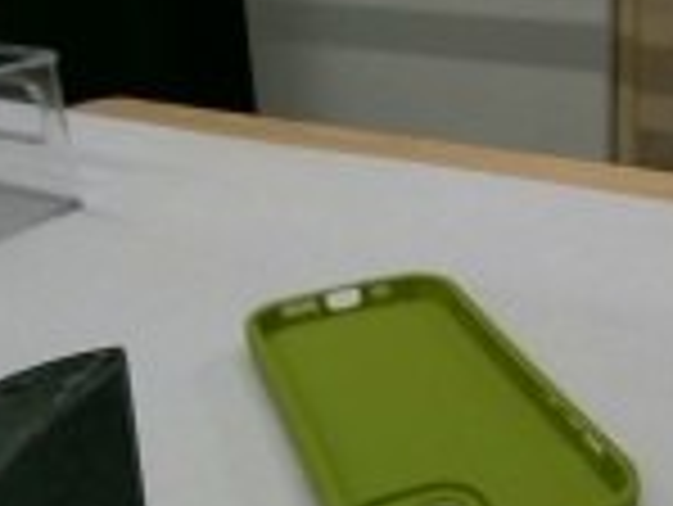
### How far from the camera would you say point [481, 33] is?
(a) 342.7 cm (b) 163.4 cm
b

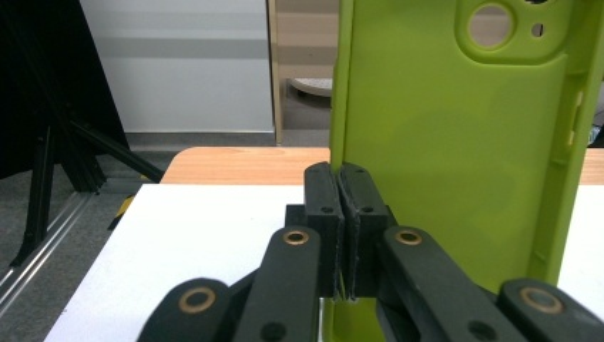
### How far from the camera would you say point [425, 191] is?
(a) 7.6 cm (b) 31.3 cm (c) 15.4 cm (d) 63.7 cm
c

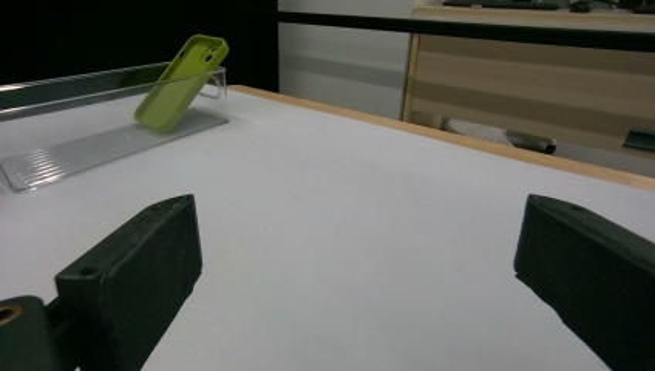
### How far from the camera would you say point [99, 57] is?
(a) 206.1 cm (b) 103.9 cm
b

